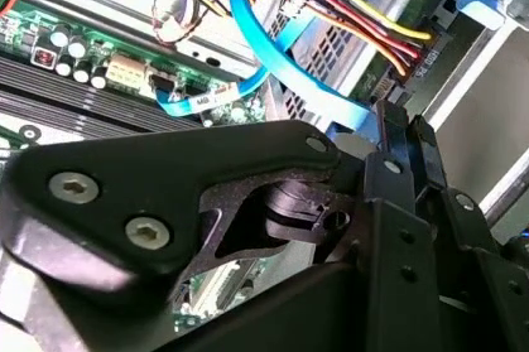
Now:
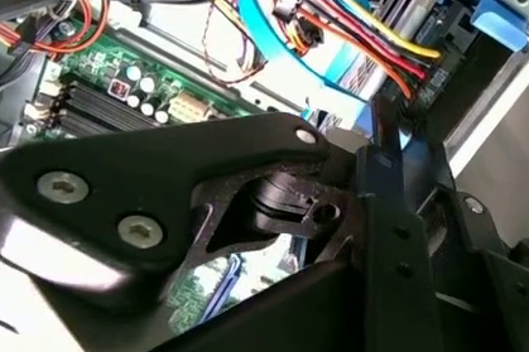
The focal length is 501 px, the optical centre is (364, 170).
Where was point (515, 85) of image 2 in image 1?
[486, 53]
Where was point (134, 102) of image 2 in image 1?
[65, 71]
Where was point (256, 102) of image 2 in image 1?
[194, 55]
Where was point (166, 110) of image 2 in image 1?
[102, 75]
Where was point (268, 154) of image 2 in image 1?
moved
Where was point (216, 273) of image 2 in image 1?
hidden
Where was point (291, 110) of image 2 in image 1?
[231, 60]
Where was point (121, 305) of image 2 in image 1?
on the gripper
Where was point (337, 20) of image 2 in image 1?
[339, 12]
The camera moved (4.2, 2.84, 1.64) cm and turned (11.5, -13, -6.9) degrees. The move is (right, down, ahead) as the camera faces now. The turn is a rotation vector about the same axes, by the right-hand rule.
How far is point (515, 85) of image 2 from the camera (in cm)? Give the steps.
Same point in image 1: (486, 53)
Lens distortion: small
With the camera's turn undone = (486, 53) rotated by (-11.5, 13, 6.9) degrees = (619, 174)
Shift in x = 619 − 515 = 104 px
Pixels from centre = 619 − 364 = 255 px
Depth = (focal length × move right − pixels from centre × move ahead) / shift = (501 × 4.2 − 255 × 1.64) / 104 = (2104.2 − 418.2) / 104 = 1686 / 104 = 16.2 cm
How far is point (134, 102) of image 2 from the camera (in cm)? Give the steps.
Same point in image 1: (65, 71)
Lens distortion: small
With the camera's turn undone = (65, 71) rotated by (-11.5, 13, 6.9) degrees = (214, 153)
Shift in x = 214 − 134 = 80 px
Pixels from centre = 214 − 364 = -150 px
Depth = (focal length × move right − pixels from centre × move ahead) / shift = (501 × 4.2 − (-150) × 1.64) / 80 = (2104.2 − (-246)) / 80 = 2350.2 / 80 = 29.4 cm
